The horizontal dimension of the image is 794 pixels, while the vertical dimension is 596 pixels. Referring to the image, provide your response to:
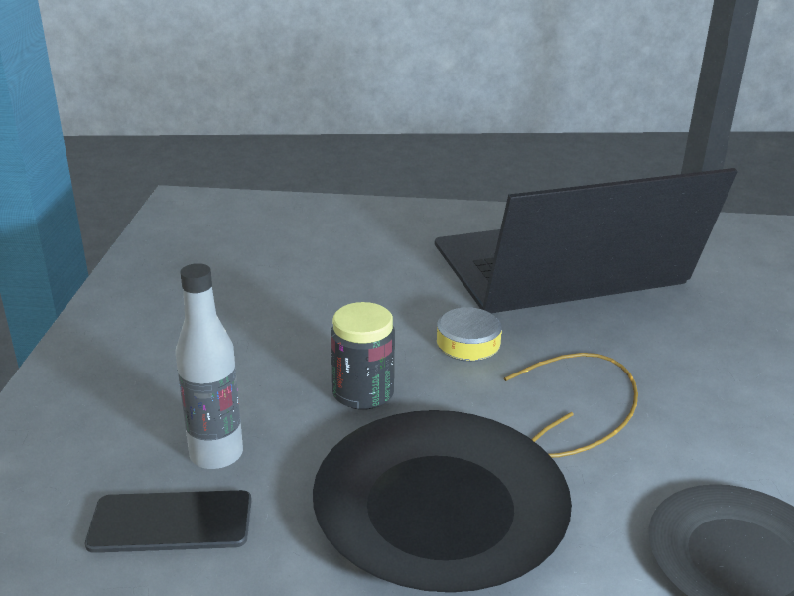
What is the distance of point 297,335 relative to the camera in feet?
3.98

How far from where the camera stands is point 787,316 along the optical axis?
50.19 inches

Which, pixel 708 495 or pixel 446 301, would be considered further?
pixel 446 301

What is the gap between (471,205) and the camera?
1576 millimetres

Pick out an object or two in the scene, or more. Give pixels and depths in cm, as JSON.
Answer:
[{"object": "bottle", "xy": [206, 375], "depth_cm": 92.2}, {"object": "can", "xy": [468, 334], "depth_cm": 115.9}]

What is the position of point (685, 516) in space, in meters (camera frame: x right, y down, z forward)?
(0.295, 0.223, 0.920)

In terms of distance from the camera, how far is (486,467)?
0.99 metres

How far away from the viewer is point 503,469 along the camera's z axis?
98.1 centimetres

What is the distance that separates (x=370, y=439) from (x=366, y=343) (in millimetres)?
109

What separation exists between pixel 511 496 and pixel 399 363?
0.896 feet

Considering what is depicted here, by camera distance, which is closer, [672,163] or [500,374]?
[500,374]

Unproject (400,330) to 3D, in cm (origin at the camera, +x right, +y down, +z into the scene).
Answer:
(0.5, 4.4, 122.9)

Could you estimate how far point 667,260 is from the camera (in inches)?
51.06

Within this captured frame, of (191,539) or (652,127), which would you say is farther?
(652,127)

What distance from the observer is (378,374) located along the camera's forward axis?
1.05 metres

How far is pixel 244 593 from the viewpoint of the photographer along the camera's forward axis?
2.754 ft

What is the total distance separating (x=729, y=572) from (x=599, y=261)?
50.2 centimetres

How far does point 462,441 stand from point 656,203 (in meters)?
0.44
